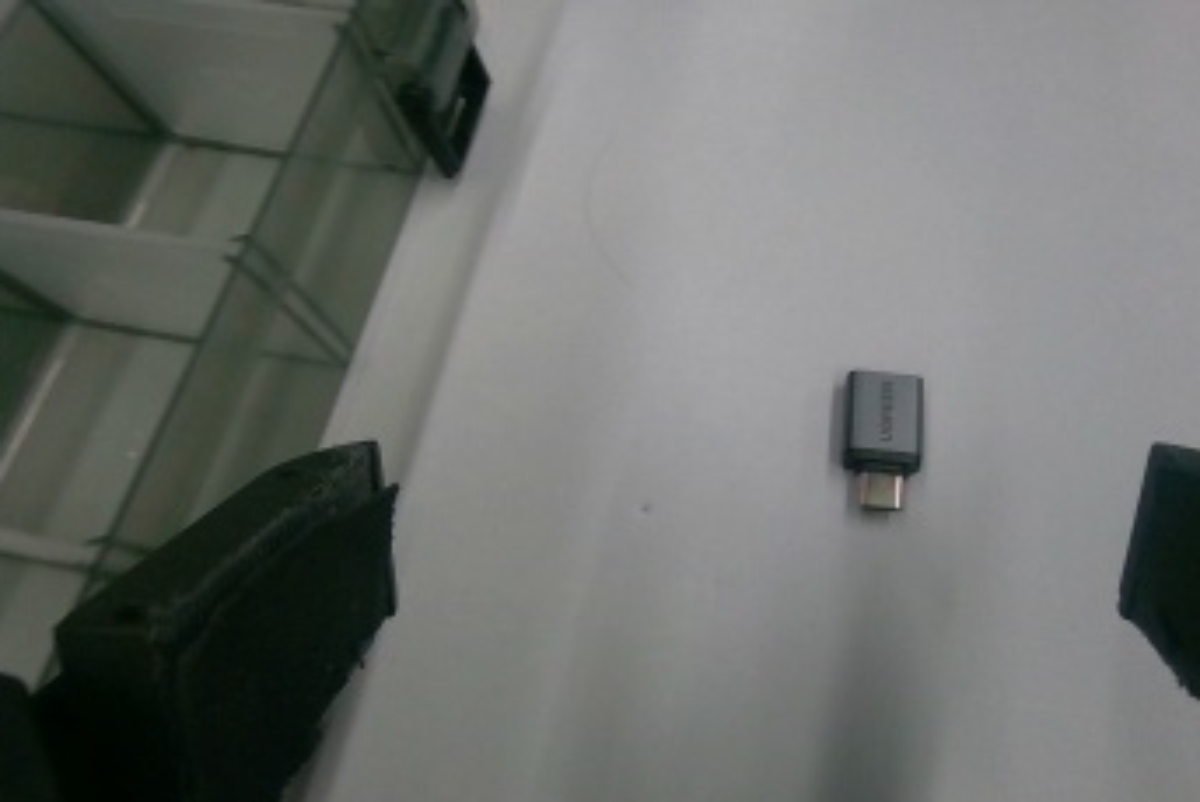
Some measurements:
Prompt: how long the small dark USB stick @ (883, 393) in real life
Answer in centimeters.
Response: It comes to about 2.6 cm.

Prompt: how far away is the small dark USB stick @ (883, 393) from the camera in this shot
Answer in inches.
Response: Somewhere near 5.7 in.

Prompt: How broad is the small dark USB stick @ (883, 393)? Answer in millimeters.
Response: Looks like 14 mm.

